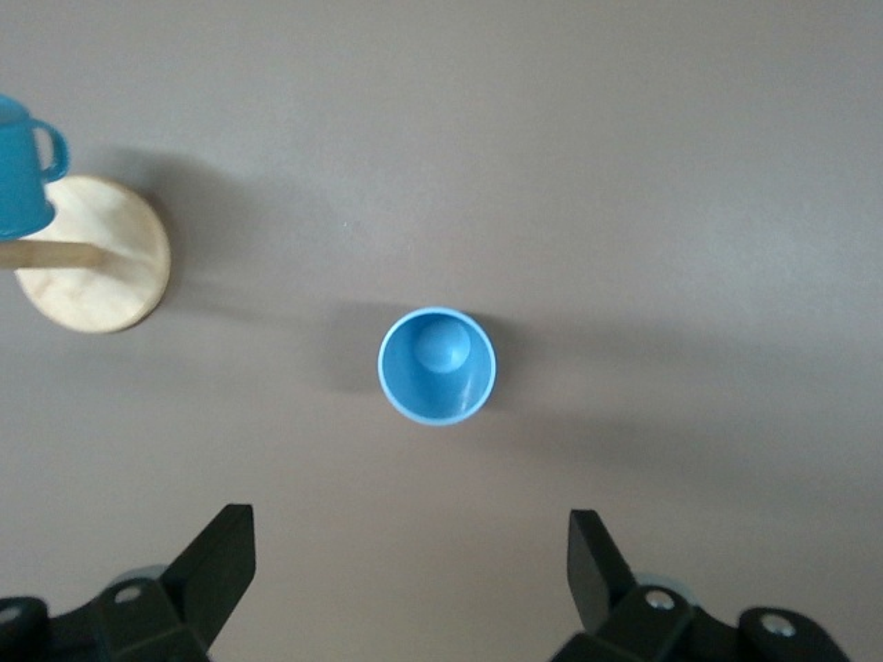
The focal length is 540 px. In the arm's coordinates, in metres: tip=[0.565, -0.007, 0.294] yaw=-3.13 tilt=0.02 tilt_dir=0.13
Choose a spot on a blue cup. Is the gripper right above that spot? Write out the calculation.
Blue cup: at (436, 362)
Spot straight below the gripper: (441, 382)
Error right in the image ≈ -0.005 m
Error up in the image ≈ 0.014 m
Image right, in the arm's axes = (cos(yaw), sin(yaw)) = (cos(-3.13), sin(-3.13)) = (-1.000, -0.012)
Image up, in the arm's axes = (-sin(yaw), cos(yaw)) = (0.012, -1.000)
Move = error right * image right + error up * image up = -0.005 * (-1.000, -0.012) + 0.014 * (0.012, -1.000) = (0.005, -0.014) m
Goal = tip + move = (0.565, -0.007) + (0.005, -0.014) = (0.570, -0.021) m
Length of the move = sqrt(0.005^2 + (-0.014)^2) = 0.015 m
Lined up (within 0.02 m)? 0.015 < 0.02, so yes
